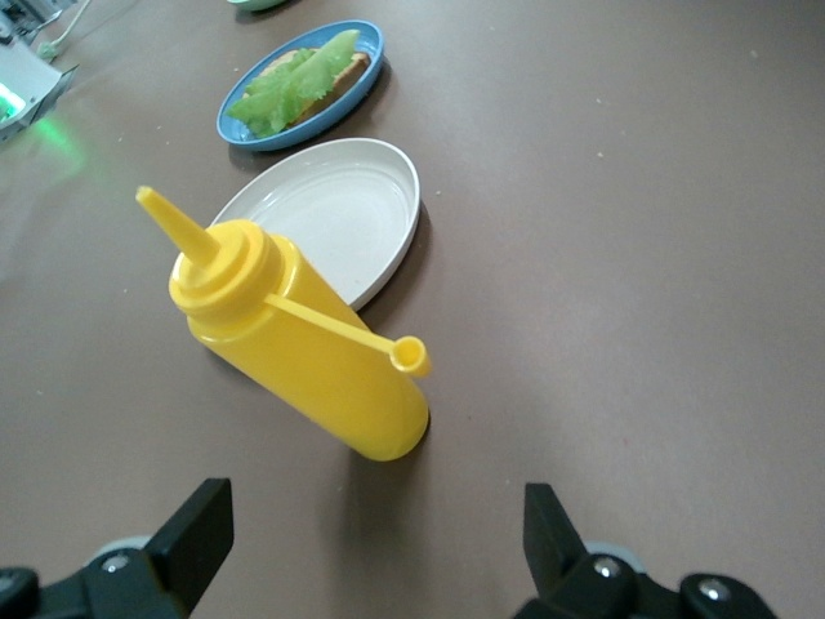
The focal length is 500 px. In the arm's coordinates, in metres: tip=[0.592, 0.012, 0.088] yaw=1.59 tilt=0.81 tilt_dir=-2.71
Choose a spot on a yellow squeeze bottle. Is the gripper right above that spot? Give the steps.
Yellow squeeze bottle: at (255, 303)
Going straight down, the gripper lands at: (467, 538)
Error right in the image ≈ -0.021 m
Error up in the image ≈ 0.048 m
Image right, in the arm's axes = (cos(yaw), sin(yaw)) = (cos(1.59), sin(1.59)) = (-0.019, 1.000)
Image up, in the arm's axes = (-sin(yaw), cos(yaw)) = (-1.000, -0.019)
Move = error right · image right + error up · image up = -0.021 · (-0.019, 1.000) + 0.048 · (-1.000, -0.019) = (-0.048, -0.022) m
New position = tip + move = (0.592, 0.012) + (-0.048, -0.022) = (0.544, -0.010) m
Length of the move = √((-0.048)² + (-0.022)²) = 0.053 m
Lined up (within 0.02 m)? 0.053 ≥ 0.02, so no
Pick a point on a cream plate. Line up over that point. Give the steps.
Cream plate: at (344, 196)
Going straight down, the gripper lands at: (467, 538)
Error right in the image ≈ -0.081 m
Error up in the image ≈ 0.261 m
Image right, in the arm's axes = (cos(yaw), sin(yaw)) = (cos(1.59), sin(1.59)) = (-0.019, 1.000)
Image up, in the arm's axes = (-sin(yaw), cos(yaw)) = (-1.000, -0.019)
Move = error right · image right + error up · image up = -0.081 · (-0.019, 1.000) + 0.261 · (-1.000, -0.019) = (-0.259, -0.086) m
New position = tip + move = (0.592, 0.012) + (-0.259, -0.086) = (0.333, -0.074) m
Length of the move = √((-0.259)² + (-0.086)²) = 0.273 m
Lined up to begin with (within 0.02 m)? 0.273 ≥ 0.02, so no
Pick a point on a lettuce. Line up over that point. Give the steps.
Lettuce: at (279, 96)
Going straight down, the gripper lands at: (467, 538)
Error right in the image ≈ -0.148 m
Error up in the image ≈ 0.404 m
Image right, in the arm's axes = (cos(yaw), sin(yaw)) = (cos(1.59), sin(1.59)) = (-0.019, 1.000)
Image up, in the arm's axes = (-sin(yaw), cos(yaw)) = (-1.000, -0.019)
Move = error right · image right + error up · image up = -0.148 · (-0.019, 1.000) + 0.404 · (-1.000, -0.019) = (-0.401, -0.156) m
New position = tip + move = (0.592, 0.012) + (-0.401, -0.156) = (0.191, -0.144) m
Length of the move = √((-0.401)² + (-0.156)²) = 0.430 m
Lined up to begin with (within 0.02 m)? 0.430 ≥ 0.02, so no
